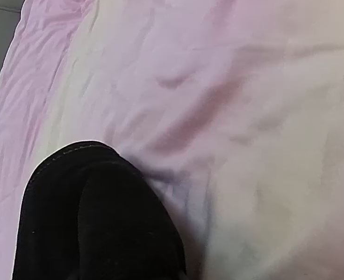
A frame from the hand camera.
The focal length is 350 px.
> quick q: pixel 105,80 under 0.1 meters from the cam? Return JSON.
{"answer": false}
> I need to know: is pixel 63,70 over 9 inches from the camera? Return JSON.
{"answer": true}
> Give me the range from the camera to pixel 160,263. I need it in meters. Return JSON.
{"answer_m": 0.121}
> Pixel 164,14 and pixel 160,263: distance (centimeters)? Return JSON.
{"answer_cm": 20.8}
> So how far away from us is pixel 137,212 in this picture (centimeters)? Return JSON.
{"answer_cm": 14.0}
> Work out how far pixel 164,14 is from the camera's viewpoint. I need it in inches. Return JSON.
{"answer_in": 10.6}
